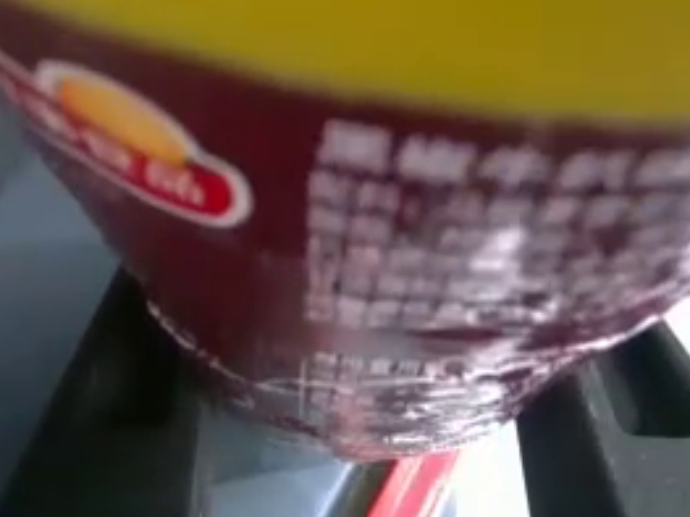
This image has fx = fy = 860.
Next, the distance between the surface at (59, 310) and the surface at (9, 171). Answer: 2.1 inches
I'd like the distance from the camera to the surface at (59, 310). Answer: 9.4 inches
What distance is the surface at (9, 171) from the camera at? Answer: 10.2 inches
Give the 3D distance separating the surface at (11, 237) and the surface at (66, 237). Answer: 0.6 inches
